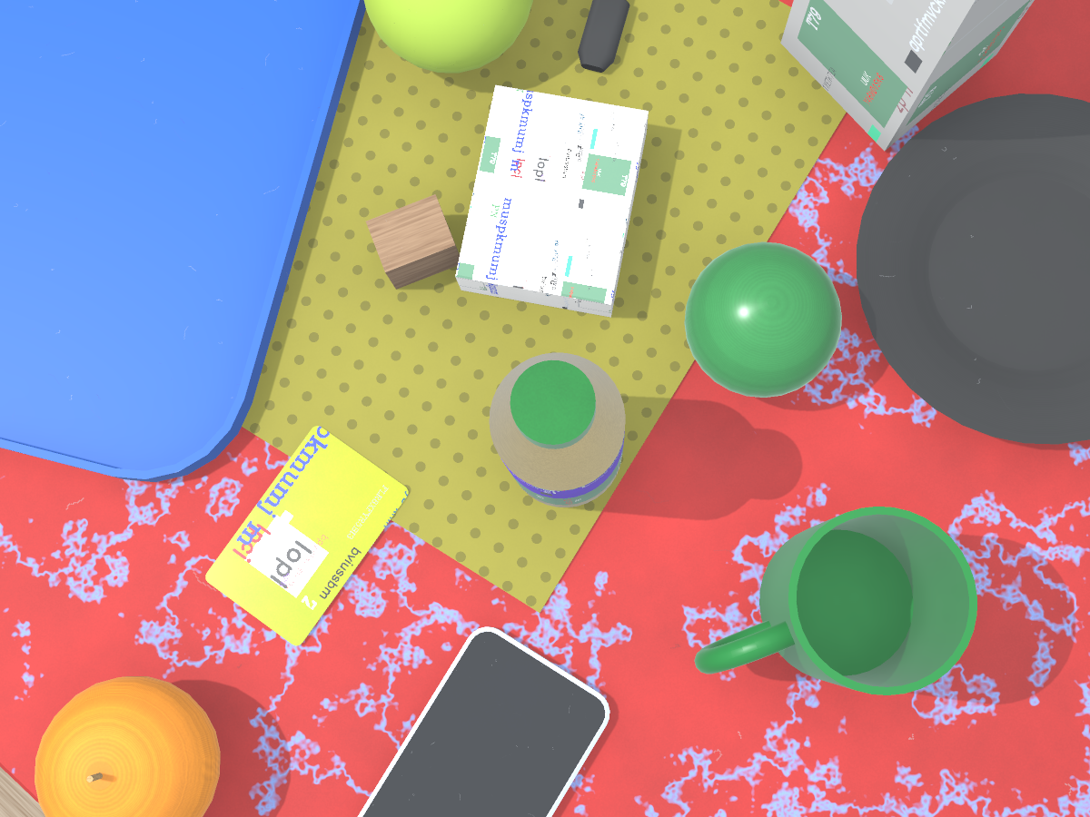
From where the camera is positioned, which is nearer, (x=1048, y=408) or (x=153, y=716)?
(x=153, y=716)

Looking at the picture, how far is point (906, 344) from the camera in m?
0.60

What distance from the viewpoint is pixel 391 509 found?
61.6 cm

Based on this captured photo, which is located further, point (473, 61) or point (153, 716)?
point (473, 61)

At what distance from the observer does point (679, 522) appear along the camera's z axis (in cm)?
61.2

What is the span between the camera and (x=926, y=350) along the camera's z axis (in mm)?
606

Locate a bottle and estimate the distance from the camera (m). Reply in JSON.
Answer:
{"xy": [559, 428], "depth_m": 0.477}

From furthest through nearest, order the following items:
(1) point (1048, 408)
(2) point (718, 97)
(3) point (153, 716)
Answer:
(2) point (718, 97) > (1) point (1048, 408) > (3) point (153, 716)

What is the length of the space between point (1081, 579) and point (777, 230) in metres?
0.20

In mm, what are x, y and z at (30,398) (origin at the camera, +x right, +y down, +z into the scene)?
(-237, -4, 629)

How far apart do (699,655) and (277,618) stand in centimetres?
19.4

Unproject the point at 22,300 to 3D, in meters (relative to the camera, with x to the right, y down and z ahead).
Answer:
(-0.243, -0.050, 0.636)

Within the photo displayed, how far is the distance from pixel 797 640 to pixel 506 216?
0.23 m

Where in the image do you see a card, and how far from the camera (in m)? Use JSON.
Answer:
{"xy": [306, 535], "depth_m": 0.616}

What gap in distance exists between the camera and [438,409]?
62.3cm

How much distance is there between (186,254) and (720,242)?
0.25 meters

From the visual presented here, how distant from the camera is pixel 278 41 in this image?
0.65 m

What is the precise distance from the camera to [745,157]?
63.4 cm

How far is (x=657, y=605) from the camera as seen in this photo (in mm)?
606
